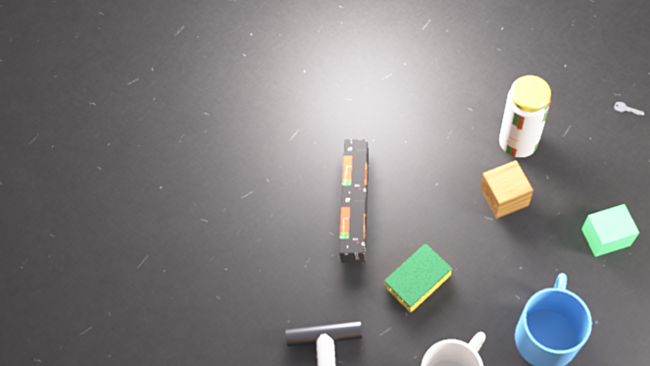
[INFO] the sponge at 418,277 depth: 111.5 cm
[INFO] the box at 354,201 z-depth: 116.6 cm
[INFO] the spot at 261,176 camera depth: 125.3 cm
